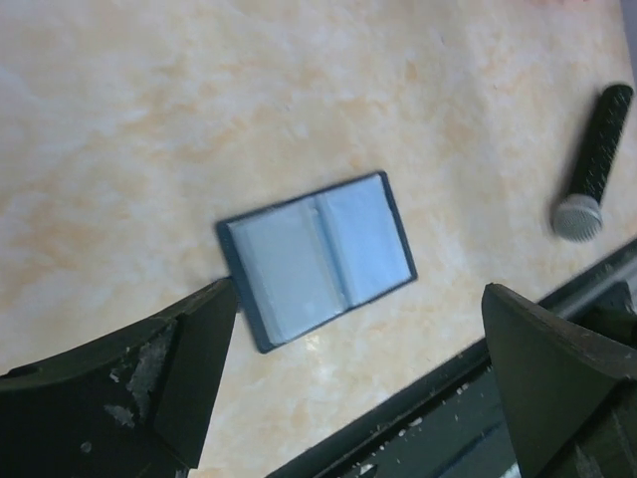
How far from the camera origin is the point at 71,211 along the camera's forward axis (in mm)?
277

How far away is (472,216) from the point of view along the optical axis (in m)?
0.43

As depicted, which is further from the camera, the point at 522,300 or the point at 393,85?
the point at 393,85

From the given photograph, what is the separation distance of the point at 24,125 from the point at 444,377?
389mm

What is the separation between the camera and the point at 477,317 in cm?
43.3

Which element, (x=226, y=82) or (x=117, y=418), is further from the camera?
(x=226, y=82)

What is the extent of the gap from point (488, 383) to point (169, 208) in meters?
0.35

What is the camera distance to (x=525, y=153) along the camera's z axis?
18.64 inches

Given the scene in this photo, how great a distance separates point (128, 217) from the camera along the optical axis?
0.29 metres

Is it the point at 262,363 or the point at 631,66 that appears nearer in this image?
the point at 262,363

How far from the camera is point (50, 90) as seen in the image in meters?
0.27

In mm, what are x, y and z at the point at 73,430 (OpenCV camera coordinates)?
(-38, 30, 70)

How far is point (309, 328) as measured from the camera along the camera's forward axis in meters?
0.34

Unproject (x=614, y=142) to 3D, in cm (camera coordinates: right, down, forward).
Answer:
(36.2, -11.8, 49.2)

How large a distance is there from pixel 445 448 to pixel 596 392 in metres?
0.39

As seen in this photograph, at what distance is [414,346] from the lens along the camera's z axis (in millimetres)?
396

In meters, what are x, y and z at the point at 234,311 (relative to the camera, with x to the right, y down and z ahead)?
(-0.029, 0.025, 0.153)

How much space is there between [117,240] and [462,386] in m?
0.34

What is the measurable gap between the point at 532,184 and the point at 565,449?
0.46 m

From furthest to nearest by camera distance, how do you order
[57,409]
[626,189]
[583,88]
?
[626,189], [583,88], [57,409]

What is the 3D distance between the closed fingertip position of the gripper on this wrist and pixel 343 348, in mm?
226

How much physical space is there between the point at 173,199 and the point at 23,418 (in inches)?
10.11

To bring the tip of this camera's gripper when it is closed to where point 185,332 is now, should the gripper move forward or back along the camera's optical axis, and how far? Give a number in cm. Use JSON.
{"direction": "back", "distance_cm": 3.8}

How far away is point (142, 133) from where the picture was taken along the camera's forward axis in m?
0.30

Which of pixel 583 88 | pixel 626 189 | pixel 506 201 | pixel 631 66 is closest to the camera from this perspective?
pixel 506 201

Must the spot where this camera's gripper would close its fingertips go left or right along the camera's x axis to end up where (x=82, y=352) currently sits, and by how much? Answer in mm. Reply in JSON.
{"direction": "left", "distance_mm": 61}

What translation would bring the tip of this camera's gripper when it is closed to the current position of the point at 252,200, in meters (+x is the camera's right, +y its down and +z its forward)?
(-0.062, -0.048, 0.181)
